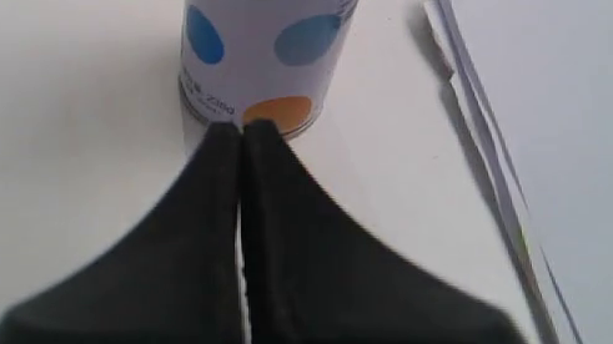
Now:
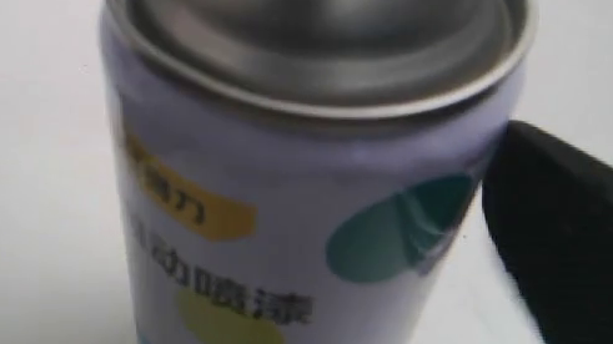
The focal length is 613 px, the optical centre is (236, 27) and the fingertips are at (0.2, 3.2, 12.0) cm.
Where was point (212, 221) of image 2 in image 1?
out of view
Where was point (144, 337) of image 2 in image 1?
[194, 8]
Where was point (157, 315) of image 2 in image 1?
out of view
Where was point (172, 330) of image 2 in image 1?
out of view
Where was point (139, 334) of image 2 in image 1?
[189, 11]
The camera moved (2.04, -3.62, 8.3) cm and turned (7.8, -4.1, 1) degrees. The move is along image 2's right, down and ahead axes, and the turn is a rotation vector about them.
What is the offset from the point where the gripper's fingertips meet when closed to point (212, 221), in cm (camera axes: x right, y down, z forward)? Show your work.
Match in image 1: out of view, so can't triangulate
Depth ~ 7.7 cm
Right of the camera = (x - centre x) * depth / focal length = (212 - 236) * 7.7 / 613 = -0.3 cm
Down from the camera = (y - centre y) * depth / focal length = (221 - 27) * 7.7 / 613 = 2.4 cm
From the fingertips = (right, down, depth) - fingertips = (-0.3, 2.4, 7.7) - (0.2, 3.2, 12.0) = (-0.5, -0.8, -4.3) cm
Would closing now pinch that exact spot? no
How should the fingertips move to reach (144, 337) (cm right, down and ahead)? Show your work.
Match in image 1: (194, 8)
Lens distortion: small
Corrected for the turn = (194, 8) rotated by (-7.8, 4.1, -1) degrees = (238, 92)
Shift in y = 92 - 337 = -245 px
Pixels from centre = 92 - 27 = 65 px
Depth = (focal length * move down - pixels from centre * move ahead) / shift = (613 * (-3.62) - 65 * 8.3) / (-245) = (-2219.06 - 539.5) / (-245) = -2758.56 / (-245) = 11.3 cm
Right of the camera = (x - centre x) * depth / focal length = (144 - 236) * 11.3 / 613 = -1.7 cm
Down from the camera = (y - centre y) * depth / focal length = (337 - 27) * 11.3 / 613 = 5.7 cm
From the fingertips = (right, down, depth) - fingertips = (-1.7, 5.7, 11.3) - (0.2, 3.2, 12.0) = (-1.9, 2.5, -0.7) cm
Would closing now pinch that exact spot? no
